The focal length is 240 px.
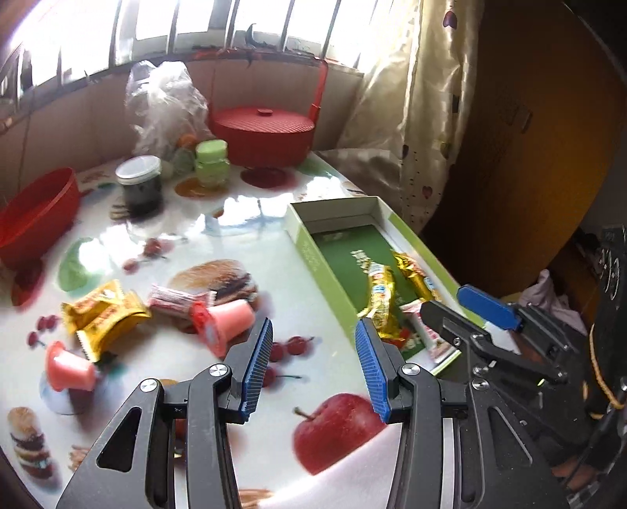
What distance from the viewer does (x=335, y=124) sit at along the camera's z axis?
2.218 ft

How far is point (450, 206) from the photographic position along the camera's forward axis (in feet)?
2.72

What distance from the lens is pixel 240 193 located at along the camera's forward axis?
0.34 m

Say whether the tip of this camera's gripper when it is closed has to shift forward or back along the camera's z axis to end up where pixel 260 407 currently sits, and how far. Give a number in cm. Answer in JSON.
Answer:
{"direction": "forward", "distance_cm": 3.3}

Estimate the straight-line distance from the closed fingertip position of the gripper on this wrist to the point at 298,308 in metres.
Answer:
0.10

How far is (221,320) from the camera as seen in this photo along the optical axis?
16.9 cm

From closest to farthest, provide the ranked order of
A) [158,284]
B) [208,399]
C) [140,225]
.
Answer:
[208,399] < [158,284] < [140,225]

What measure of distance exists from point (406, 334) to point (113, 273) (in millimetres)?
327

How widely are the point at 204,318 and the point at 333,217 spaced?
22.3 centimetres

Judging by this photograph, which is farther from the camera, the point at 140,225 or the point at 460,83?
the point at 460,83

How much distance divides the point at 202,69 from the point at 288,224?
432 millimetres

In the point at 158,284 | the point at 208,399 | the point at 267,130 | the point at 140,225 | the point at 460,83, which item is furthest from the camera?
the point at 460,83

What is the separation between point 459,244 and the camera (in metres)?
0.89

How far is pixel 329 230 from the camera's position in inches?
12.59

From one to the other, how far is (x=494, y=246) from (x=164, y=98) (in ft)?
3.58

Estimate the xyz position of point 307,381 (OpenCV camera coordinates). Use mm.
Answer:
(-4, 101, 187)

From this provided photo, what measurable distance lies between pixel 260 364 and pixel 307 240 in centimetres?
18.0

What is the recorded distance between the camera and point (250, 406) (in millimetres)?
69

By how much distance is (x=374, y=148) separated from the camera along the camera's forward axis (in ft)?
2.17

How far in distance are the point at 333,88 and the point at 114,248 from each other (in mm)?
696

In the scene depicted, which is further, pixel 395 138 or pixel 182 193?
pixel 395 138

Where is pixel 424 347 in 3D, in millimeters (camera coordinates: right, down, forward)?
(121, 91, 227)

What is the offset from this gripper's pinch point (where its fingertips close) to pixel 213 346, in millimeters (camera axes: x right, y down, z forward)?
(-79, 33, 45)

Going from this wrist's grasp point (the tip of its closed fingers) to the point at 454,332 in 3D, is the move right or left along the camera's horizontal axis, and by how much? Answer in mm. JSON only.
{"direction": "right", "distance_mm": 84}

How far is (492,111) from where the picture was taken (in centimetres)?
49.3

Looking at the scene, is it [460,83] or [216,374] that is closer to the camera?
[216,374]

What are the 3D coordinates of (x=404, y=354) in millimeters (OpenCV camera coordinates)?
(94, 93, 218)
